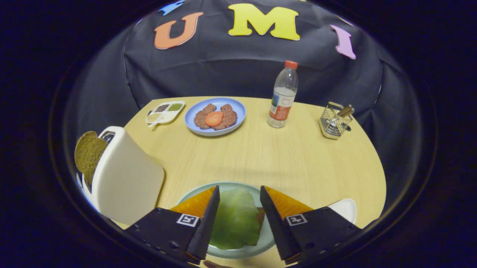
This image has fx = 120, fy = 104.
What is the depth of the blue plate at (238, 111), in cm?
40.6
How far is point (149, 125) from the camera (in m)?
0.336
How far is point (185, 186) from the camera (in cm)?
22.2
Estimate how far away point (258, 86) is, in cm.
59.8
